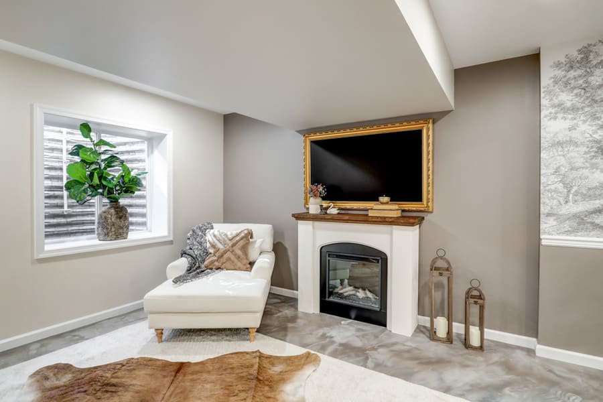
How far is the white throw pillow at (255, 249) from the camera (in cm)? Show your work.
Opposite edges: (256, 239), (252, 263)
True size: about 28.8 cm
Size in pixels = sqrt((256 - 252)^2 + (263 - 239)^2) = 24 px
Focal length: about 290 px
Distance from the camera = focal length * true size / size in pixels = 290 * 28.8 / 24 = 348.0 cm
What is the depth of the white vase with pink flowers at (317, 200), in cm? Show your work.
Opposite edges: (317, 183), (317, 213)
True size: about 34.6 cm
Size in pixels = 213 - 183 = 30 px
Distance from the camera = focal length * true size / size in pixels = 290 * 34.6 / 30 = 334.5 cm
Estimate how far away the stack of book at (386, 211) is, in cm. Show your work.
Opposite edges: (368, 210), (401, 210)
True size: about 33.7 cm
Size in pixels = 401 - 368 = 33 px
Distance from the camera = focal length * true size / size in pixels = 290 * 33.7 / 33 = 296.2 cm
